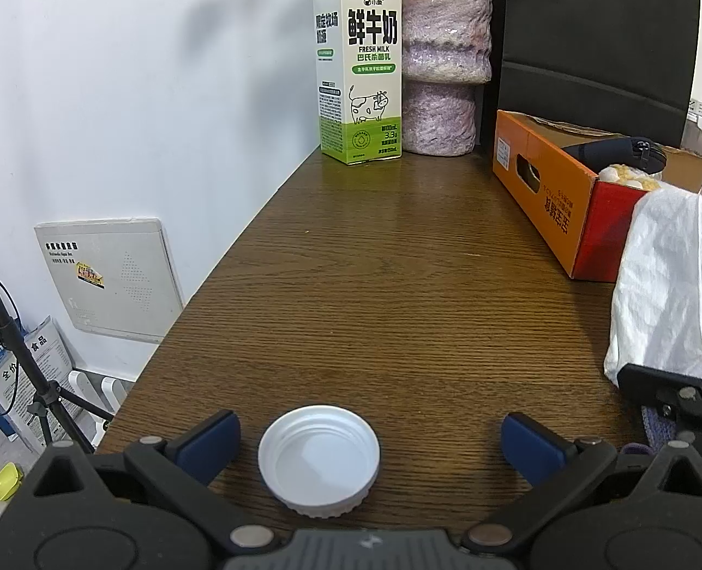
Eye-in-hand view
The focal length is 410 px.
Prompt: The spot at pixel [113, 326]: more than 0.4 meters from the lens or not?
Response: yes

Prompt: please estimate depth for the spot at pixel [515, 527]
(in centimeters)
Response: That's 5.7 centimeters.

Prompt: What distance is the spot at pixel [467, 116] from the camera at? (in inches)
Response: It's about 17.8 inches away.

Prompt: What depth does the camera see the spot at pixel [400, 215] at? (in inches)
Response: About 12.8 inches.

